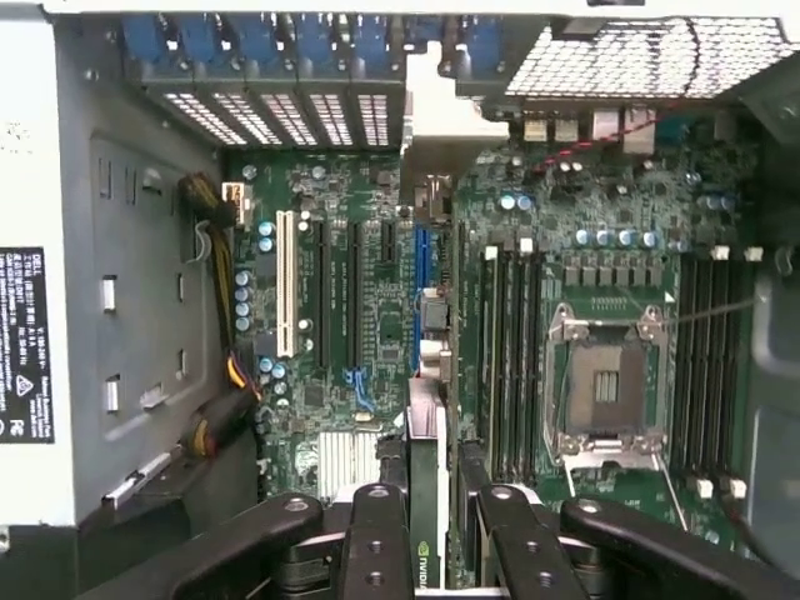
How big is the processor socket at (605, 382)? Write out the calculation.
Physical size: about 8.7 cm
Endpoints: (603, 462), (607, 320)
Size in the image = sqrt((607 - 603)^2 + (462 - 320)^2) = 142 px
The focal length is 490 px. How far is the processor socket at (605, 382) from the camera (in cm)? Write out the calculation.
Depth = focal length * physical size / size in the image = 490 * 8.7 / 142 = 30.0 cm
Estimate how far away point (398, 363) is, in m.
0.304
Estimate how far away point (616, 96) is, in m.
0.255
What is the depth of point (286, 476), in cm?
30.7
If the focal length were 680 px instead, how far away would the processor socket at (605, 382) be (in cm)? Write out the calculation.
Depth = focal length * physical size / size in the image = 680 * 8.7 / 142 = 41.7 cm
